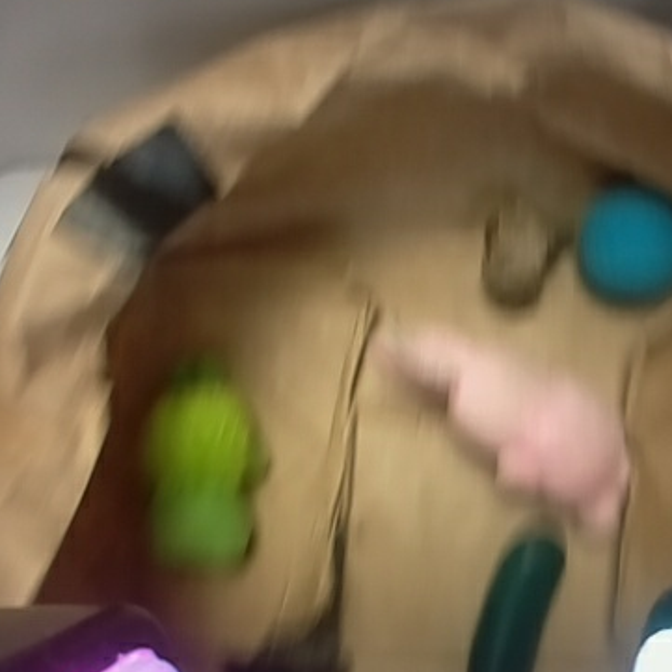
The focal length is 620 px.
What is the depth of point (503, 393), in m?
0.20
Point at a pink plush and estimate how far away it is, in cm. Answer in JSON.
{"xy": [520, 429], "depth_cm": 20.4}
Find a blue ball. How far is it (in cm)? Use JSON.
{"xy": [633, 248], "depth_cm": 21.6}
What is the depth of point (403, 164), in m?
0.23
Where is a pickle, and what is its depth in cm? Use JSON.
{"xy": [512, 628], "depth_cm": 21.6}
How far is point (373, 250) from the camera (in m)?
0.25
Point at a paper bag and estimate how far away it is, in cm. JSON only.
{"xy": [380, 103], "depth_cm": 19.0}
